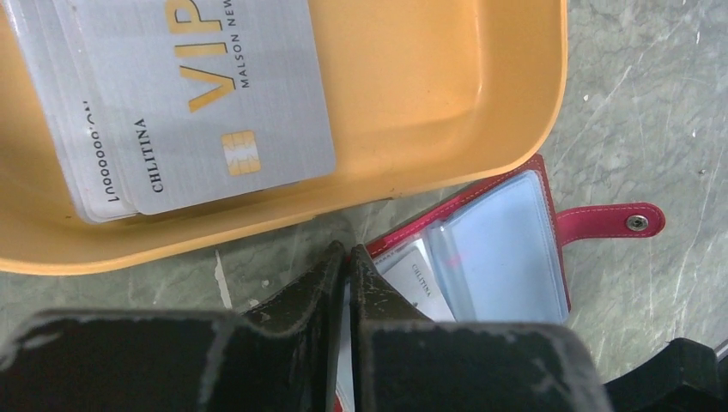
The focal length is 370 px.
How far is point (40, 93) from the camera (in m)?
0.082
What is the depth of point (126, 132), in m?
0.087
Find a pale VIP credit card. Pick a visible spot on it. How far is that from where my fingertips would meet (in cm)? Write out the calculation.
Where the fingertips would meet: pixel (347, 251), depth: about 14.9 cm
Pale VIP credit card: pixel (203, 77), depth: about 9.2 cm
Forward = object depth - fingertip depth = 9.2 - 14.9 = -5.7 cm
Right of the fingertips: about -3.4 cm
Down from the fingertips: about -5.0 cm
Distance = sqrt(forward^2 + right^2 + down^2) = sqrt((-5.7)^2 + (-3.4)^2 + (-5.0)^2) = 8.3 cm
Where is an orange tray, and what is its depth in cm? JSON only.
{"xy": [443, 70], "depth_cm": 15.8}
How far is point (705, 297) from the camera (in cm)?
32.1
